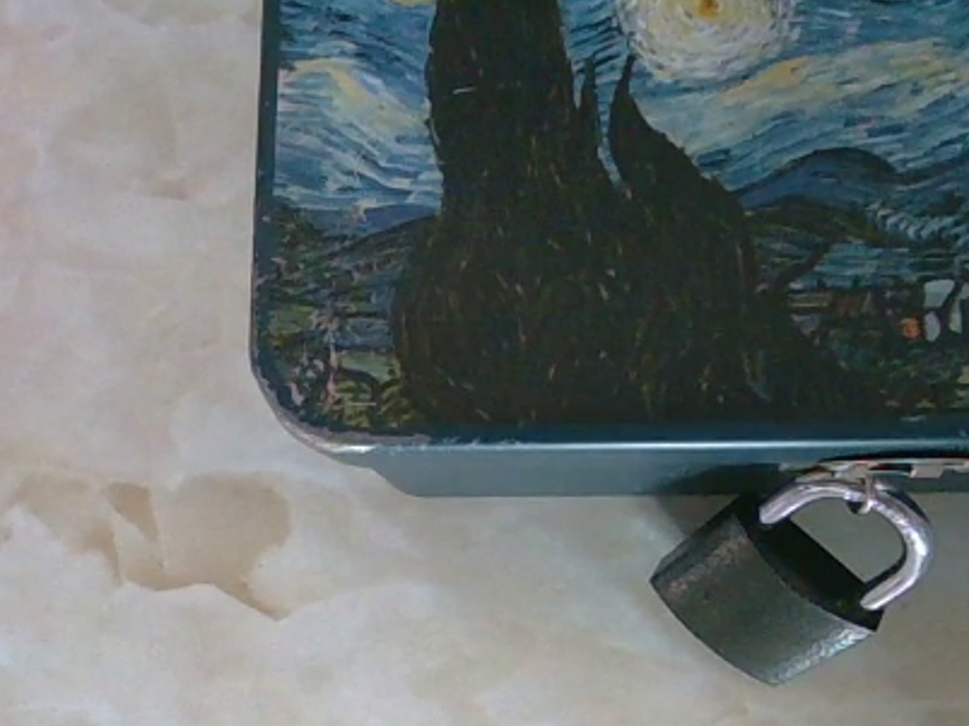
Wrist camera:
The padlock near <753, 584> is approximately 0.031 meters in width.
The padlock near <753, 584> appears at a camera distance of 0.163 meters.
